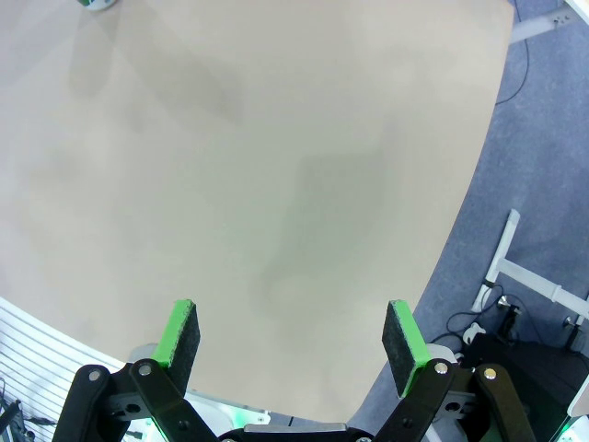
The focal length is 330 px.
Input: Tell me the distance from the viewpoint to the spot at pixel (353, 358). Use a full sentence.
Output: The distance from the camera to the spot at pixel (353, 358) comes out to 36.8 cm.
Input: Work out how far the spot at pixel (271, 98) is from the spot at pixel (353, 358). Use a full sentence.
Output: In the real scene, the spot at pixel (271, 98) and the spot at pixel (353, 358) are separated by 29.8 cm, point to point.
Input: distance from camera to the spot at pixel (312, 290)? Use a full sentence.
Output: The distance between the lens and the spot at pixel (312, 290) is 34.5 cm.
Input: Give me the direct distance from the spot at pixel (40, 106) to the spot at pixel (312, 290). Use a full sentence.
Output: The vector from the spot at pixel (40, 106) to the spot at pixel (312, 290) has a length of 36.5 cm.
Input: The spot at pixel (40, 106) — depth? Use a full sentence.
Output: The depth at the spot at pixel (40, 106) is 27.3 cm.
